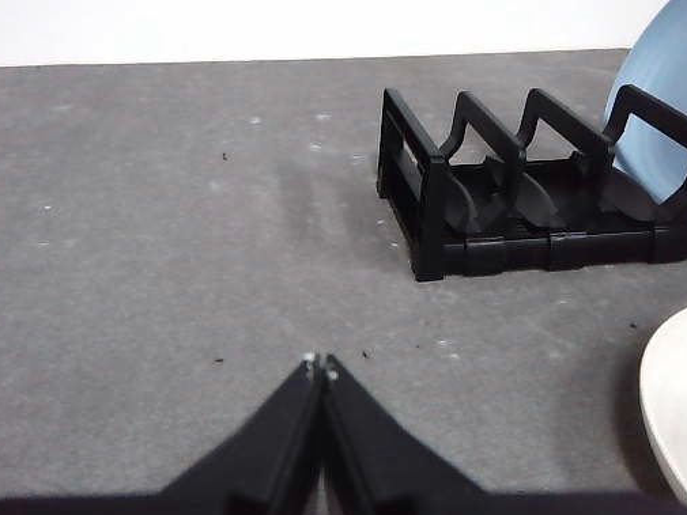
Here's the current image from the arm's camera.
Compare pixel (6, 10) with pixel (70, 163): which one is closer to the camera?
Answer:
pixel (70, 163)
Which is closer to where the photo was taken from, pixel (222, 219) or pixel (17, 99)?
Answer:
pixel (222, 219)
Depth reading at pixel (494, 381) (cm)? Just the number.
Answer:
30.1
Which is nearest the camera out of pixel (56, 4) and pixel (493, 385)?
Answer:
pixel (493, 385)
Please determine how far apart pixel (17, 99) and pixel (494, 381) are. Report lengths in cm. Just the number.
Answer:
54.7
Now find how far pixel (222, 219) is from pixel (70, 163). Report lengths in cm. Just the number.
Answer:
15.9
